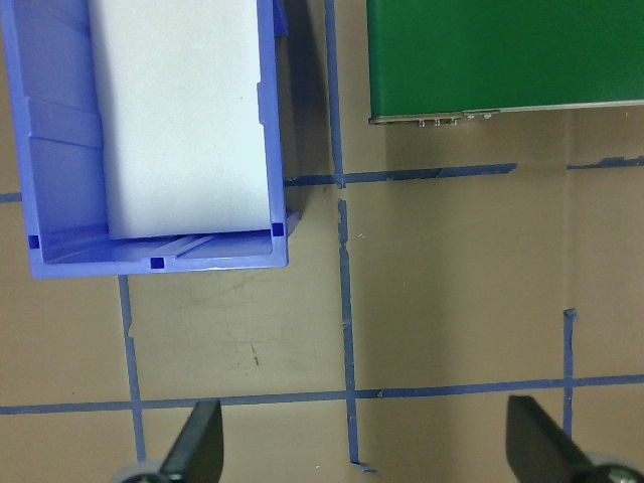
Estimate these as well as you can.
Q1. The surface at [268, 39] and the surface at [209, 30]: which is further from the camera? Reply in plain English.
A1. The surface at [209, 30] is deeper.

Q2. Guess how far the surface at [394, 346] is from the lens. Report lengths in inches. Reply in plain English.
A2. It's about 19.9 inches away.

Q3. Find the distance between the surface at [293, 182] and the camera. Report lengths in inches. Reply in plain English.
A3. It's roughly 19.1 inches from the lens.

Q4. Give an estimate of the distance between the surface at [300, 380] and the surface at [286, 151]. Report lengths in inches. Reply in plain English.
A4. approx 9.8 inches

Q5. Estimate, in the real 3D scene, the distance from the surface at [394, 346] to the surface at [209, 30]. Report lengths in inches. Reply in plain English.
A5. Best guess: 14.5 inches.

Q6. Quick one: depth of the surface at [308, 167], in inches? Reply in plain English.
A6. 19.0 inches, roughly.

Q7. Depth to the surface at [300, 380], please. Report lengths in inches. Reply in plain English.
A7. Somewhere near 20.2 inches.

